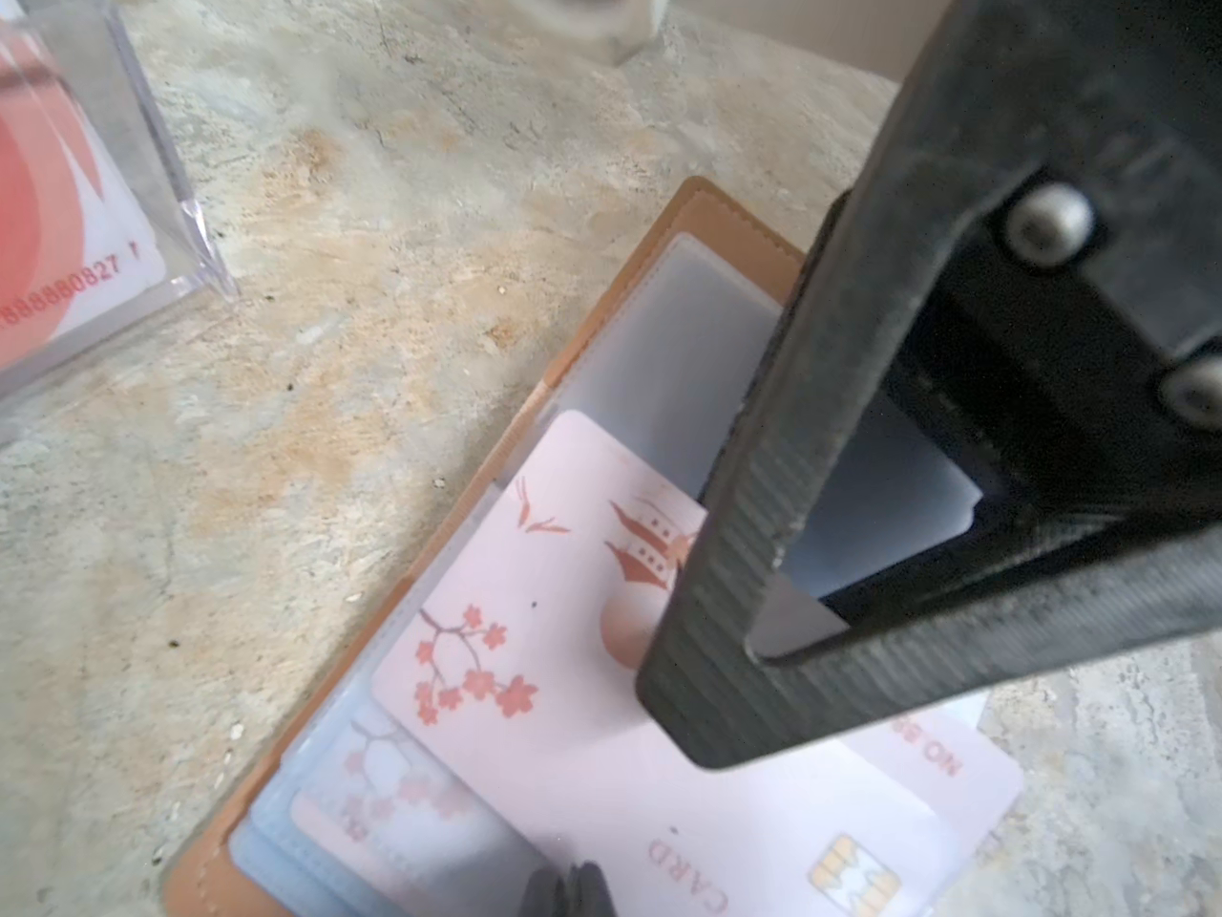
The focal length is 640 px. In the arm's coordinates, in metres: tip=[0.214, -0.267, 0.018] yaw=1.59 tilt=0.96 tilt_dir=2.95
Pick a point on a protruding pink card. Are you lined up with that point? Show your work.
Protruding pink card: pixel (631, 795)
Going straight down, the gripper lands at: (553, 887)
Gap right in the image ≈ 0.009 m
Gap up in the image ≈ 0.013 m
Image right, in the arm's axes = (cos(yaw), sin(yaw)) = (cos(1.59), sin(1.59)) = (-0.019, 1.000)
Image up, in the arm's axes = (-sin(yaw), cos(yaw)) = (-1.000, -0.019)
Move = gap right × image right + gap up × image up = 0.009 × (-0.019, 1.000) + 0.013 × (-1.000, -0.019) = (-0.013, 0.009) m
Target = tip + move = (0.214, -0.267) + (-0.013, 0.009) = (0.201, -0.258) m
Distance to move = √((-0.013)² + 0.009²) = 0.016 m
Lined up (within 0.02 m)? 0.016 < 0.02, so yes
